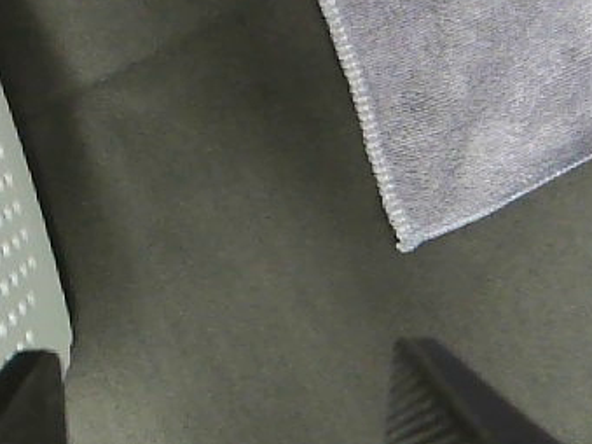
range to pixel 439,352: 11.5 cm.
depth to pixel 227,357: 35.3 cm.
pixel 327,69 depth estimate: 32.4 cm.
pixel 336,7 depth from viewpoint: 31.7 cm.
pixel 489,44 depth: 31.8 cm.
